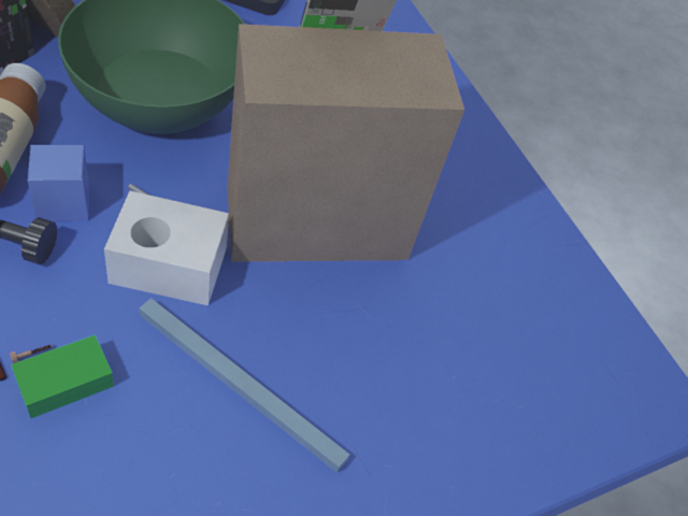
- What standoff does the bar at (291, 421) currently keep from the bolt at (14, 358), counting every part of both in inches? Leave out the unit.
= 2.2
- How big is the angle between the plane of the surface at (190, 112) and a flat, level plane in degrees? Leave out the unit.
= 80
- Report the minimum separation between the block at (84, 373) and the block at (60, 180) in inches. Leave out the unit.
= 3.9
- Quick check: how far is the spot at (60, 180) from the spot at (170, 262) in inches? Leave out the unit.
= 3.6
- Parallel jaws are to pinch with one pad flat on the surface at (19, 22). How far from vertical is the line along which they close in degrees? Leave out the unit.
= 90
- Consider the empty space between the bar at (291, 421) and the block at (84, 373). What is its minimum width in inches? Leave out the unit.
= 1.3
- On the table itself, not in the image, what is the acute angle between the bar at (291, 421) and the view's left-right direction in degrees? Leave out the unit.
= 37
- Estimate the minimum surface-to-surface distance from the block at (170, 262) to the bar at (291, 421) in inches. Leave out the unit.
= 0.4
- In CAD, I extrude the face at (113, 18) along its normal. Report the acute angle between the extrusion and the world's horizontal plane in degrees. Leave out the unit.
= 23
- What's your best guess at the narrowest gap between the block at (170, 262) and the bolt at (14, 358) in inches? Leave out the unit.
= 2.2
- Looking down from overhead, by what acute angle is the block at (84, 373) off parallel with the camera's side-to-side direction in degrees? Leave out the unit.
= 30
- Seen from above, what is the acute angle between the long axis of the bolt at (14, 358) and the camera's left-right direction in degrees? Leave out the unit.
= 28
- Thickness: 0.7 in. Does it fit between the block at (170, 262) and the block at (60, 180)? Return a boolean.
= true
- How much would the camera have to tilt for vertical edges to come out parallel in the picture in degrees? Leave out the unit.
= 52
